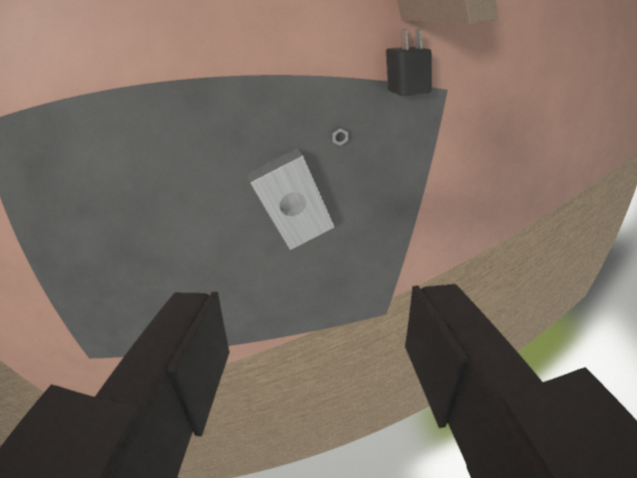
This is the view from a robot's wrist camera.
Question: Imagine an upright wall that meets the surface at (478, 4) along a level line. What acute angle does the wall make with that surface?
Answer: 90°.

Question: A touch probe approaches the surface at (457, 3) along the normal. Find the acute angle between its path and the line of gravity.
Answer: 90°.

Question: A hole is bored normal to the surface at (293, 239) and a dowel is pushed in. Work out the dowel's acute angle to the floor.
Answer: 90°.

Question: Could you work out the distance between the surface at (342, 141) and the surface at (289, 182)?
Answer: 5 centimetres.

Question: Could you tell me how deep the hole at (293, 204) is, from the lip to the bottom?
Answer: 1 centimetre.

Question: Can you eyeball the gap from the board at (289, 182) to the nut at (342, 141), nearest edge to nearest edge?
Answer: 3 centimetres.

